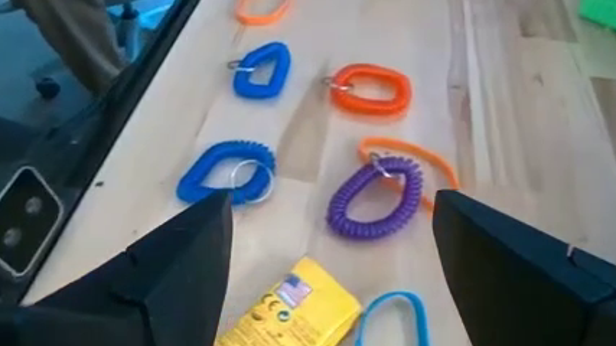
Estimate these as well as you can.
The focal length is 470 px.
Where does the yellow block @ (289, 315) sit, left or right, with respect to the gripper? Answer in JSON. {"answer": "left"}
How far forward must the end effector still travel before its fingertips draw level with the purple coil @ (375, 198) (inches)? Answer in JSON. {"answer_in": 5.7}
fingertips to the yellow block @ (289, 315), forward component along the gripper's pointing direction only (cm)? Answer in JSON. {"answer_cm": 7.4}
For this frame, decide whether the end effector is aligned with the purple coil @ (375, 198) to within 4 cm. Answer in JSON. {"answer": false}
